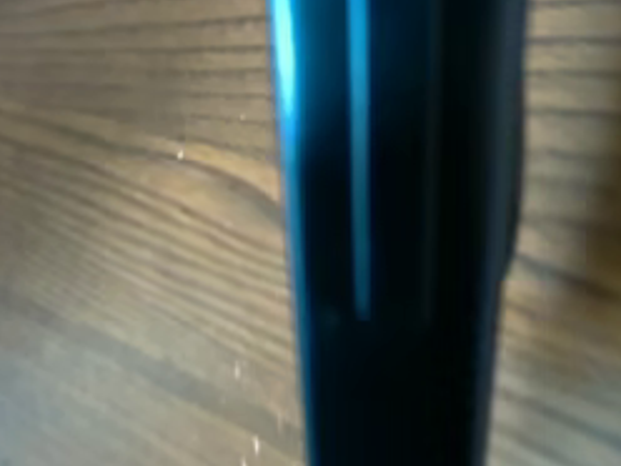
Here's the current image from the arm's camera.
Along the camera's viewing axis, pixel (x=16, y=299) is 324 millimetres out.
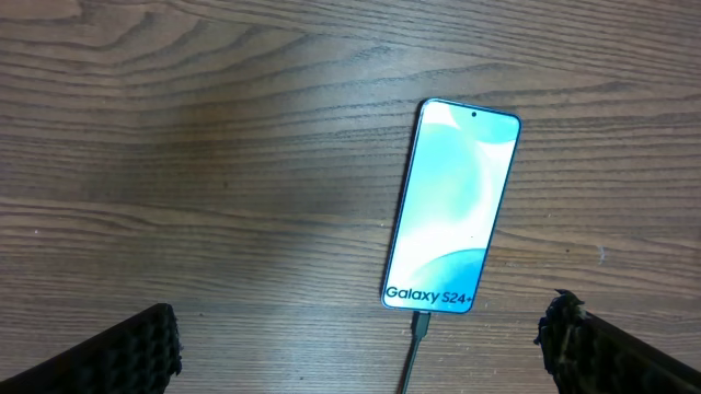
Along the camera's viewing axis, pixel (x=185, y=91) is 225 millimetres out.
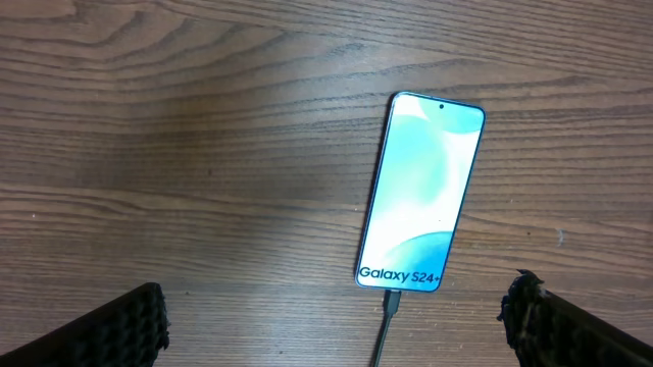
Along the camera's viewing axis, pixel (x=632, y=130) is 280 millimetres out.
